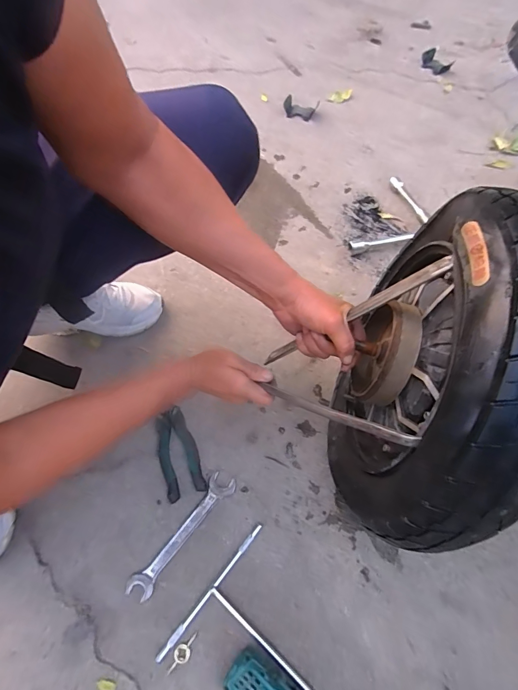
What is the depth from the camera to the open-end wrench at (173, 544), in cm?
52.0
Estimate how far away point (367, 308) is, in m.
0.42
